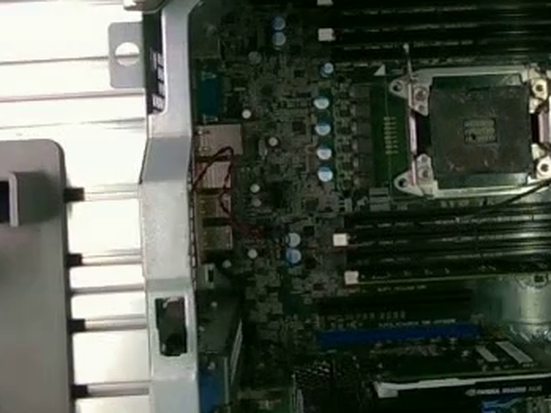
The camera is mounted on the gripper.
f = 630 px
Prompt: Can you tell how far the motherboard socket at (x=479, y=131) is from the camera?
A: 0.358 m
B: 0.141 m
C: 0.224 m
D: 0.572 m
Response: A

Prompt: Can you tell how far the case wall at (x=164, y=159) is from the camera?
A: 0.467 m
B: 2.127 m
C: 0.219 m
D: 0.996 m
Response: C

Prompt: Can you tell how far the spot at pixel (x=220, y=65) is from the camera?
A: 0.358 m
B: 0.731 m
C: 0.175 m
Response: A

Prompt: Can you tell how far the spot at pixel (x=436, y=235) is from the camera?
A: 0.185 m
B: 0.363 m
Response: B

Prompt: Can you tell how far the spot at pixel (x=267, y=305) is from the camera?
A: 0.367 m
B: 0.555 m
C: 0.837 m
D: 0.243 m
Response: A

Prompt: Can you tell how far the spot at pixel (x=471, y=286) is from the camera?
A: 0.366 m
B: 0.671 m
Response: A

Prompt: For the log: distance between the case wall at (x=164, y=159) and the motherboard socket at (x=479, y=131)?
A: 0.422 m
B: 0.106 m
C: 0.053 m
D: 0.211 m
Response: D

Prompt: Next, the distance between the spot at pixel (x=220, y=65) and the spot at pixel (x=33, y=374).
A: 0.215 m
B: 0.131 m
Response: A

